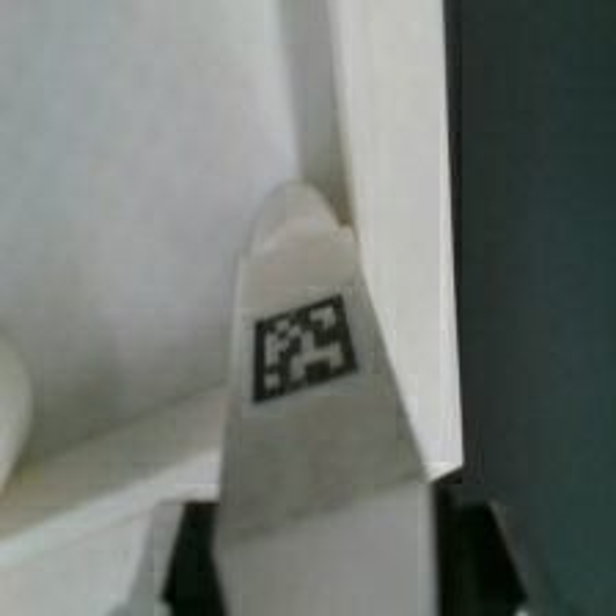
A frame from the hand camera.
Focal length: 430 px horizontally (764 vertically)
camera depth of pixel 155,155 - 14.3 cm
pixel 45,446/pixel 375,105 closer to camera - Pixel 375,105
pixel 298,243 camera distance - 12.2 cm
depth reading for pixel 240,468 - 7.7 cm
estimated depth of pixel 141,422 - 16.1 cm
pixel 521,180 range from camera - 15.7 cm
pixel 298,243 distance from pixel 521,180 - 8.8 cm
